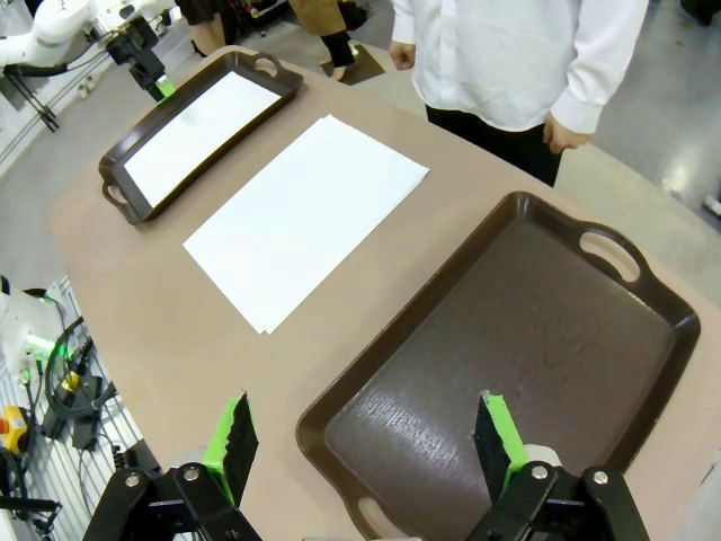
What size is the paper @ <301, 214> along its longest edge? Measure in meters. Around 0.306 meters, longest side.
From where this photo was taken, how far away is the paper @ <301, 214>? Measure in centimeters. I'd say 54.5 centimeters.
